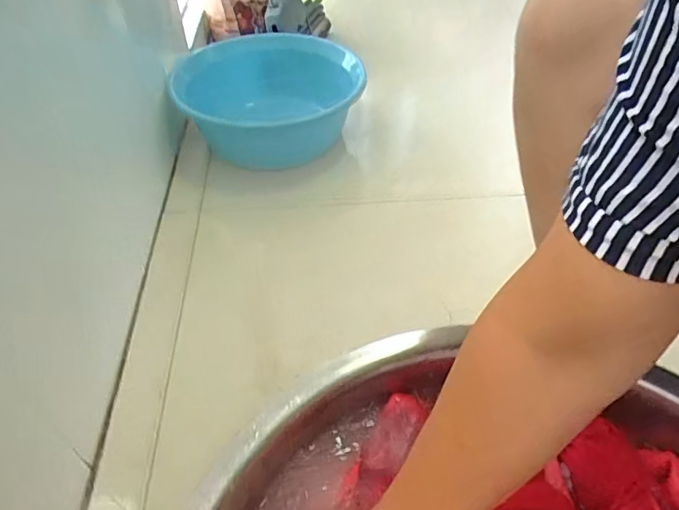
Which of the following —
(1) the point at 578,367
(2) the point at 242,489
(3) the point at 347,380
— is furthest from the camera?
(3) the point at 347,380

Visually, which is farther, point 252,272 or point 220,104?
point 220,104

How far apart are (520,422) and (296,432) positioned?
22.2 centimetres

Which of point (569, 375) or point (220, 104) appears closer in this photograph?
point (569, 375)

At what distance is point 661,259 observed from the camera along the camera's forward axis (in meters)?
0.233

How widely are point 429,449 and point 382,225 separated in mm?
545

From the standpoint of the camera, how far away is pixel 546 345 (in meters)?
0.287

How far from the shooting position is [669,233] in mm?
227

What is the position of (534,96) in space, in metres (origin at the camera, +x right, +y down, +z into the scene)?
(0.142, -0.116, 0.372)

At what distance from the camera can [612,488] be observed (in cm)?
46.1

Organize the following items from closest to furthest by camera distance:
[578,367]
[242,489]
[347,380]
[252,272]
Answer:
1. [578,367]
2. [242,489]
3. [347,380]
4. [252,272]

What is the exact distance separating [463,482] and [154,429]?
406mm

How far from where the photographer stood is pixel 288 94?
1.119 meters

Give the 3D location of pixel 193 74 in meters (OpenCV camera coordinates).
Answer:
(-0.307, -0.381, 1.077)

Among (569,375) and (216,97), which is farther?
(216,97)

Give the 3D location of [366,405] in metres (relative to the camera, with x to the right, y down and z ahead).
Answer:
(0.027, 0.147, 0.498)

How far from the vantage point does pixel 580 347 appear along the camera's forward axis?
0.276 m

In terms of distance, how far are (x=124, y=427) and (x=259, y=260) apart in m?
0.327

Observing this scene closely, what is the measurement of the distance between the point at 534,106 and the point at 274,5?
939mm

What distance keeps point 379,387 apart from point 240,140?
0.527 metres

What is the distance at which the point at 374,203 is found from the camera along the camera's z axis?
872 millimetres

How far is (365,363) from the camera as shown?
48.9cm

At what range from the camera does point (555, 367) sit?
0.286 meters
